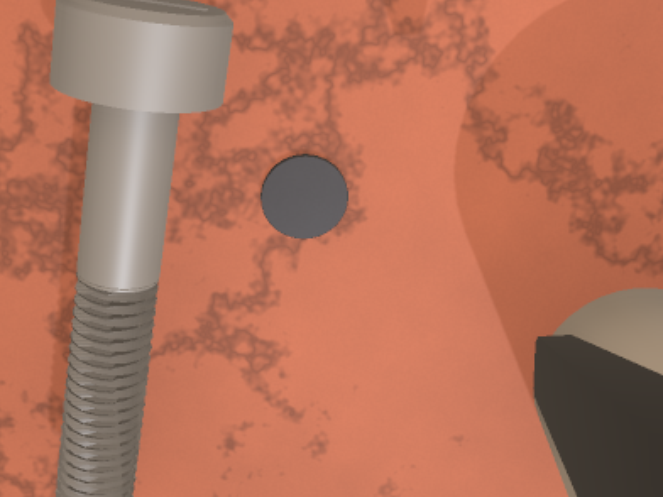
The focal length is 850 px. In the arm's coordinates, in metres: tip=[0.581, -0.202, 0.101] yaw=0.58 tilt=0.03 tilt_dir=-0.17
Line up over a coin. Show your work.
Coin: pixel (303, 196)
Where the gripper would land: (228, 220)
Error right in the picture: about 0.020 m
Error up in the picture: about 0.006 m
Picture right, in the arm's axes = (cos(yaw), sin(yaw)) = (cos(0.58), sin(0.58)) = (0.836, 0.548)
Picture up, in the arm's axes = (-sin(yaw), cos(yaw)) = (-0.548, 0.836)
Move = error right * picture right + error up * picture up = 0.020 * (0.836, 0.548) + 0.006 * (-0.548, 0.836) = (0.013, 0.016) m
New position = tip + move = (0.581, -0.202) + (0.013, 0.016) = (0.594, -0.186) m
Distance to move = sqrt(0.013^2 + 0.016^2) = 0.021 m
Lined up before moving (within 0.02 m)? 0.021 >= 0.02, so no
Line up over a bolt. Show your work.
Bolt: pixel (124, 215)
Where the gripper would land: (228, 220)
Error right in the picture: about -0.021 m
Error up in the picture: about 0.013 m
Picture right, in the arm's axes = (cos(yaw), sin(yaw)) = (cos(0.58), sin(0.58)) = (0.836, 0.548)
Picture up, in the arm's axes = (-sin(yaw), cos(yaw)) = (-0.548, 0.836)
Move = error right * picture right + error up * picture up = -0.021 * (0.836, 0.548) + 0.013 * (-0.548, 0.836) = (-0.025, -0.001) m
New position = tip + move = (0.581, -0.202) + (-0.025, -0.001) = (0.556, -0.203) m
Distance to move = sqrt((-0.025)^2 + (-0.001)^2) = 0.025 m
Lined up before moving (within 0.02 m)? 0.025 >= 0.02, so no
